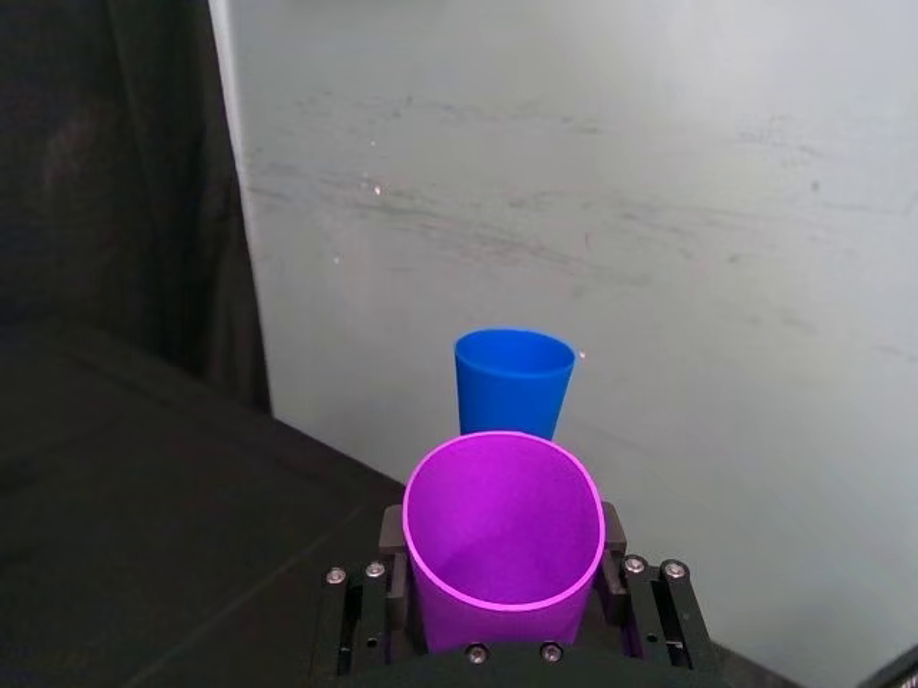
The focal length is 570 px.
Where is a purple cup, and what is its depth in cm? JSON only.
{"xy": [502, 539], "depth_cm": 17.1}
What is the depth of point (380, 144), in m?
0.731
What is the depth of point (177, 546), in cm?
39.1
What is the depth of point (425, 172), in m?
0.700
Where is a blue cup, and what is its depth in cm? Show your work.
Pixel: (512, 381)
Endpoints: (456, 379), (569, 386)
Apparent size = sqrt((569 - 456)^2 + (386 - 379)^2) = 113 px
Physical size: about 5.7 cm
Depth = focal length * physical size / apparent size = 570 * 5.7 / 113 = 28.8 cm
